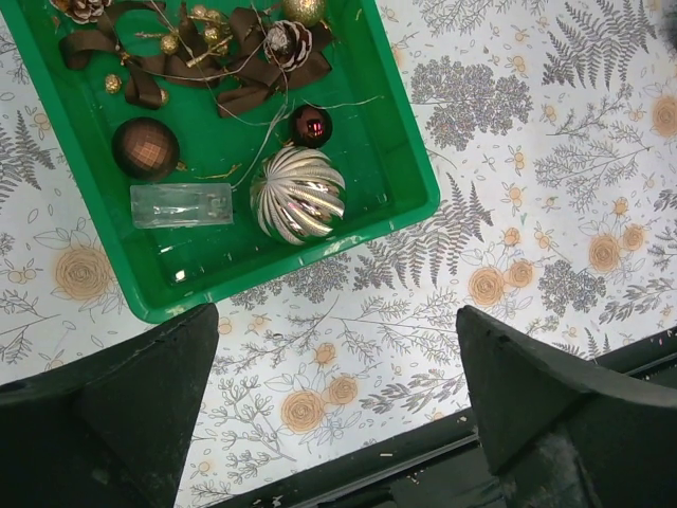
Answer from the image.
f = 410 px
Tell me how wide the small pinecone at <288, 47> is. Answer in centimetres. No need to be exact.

approximately 4 cm

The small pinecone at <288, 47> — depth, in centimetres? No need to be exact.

approximately 33 cm

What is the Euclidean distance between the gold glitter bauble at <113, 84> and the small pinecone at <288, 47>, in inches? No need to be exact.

approximately 6 in

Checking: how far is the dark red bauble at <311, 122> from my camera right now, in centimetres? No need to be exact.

approximately 33 cm

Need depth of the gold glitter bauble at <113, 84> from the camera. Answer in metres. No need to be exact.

approximately 0.32 m

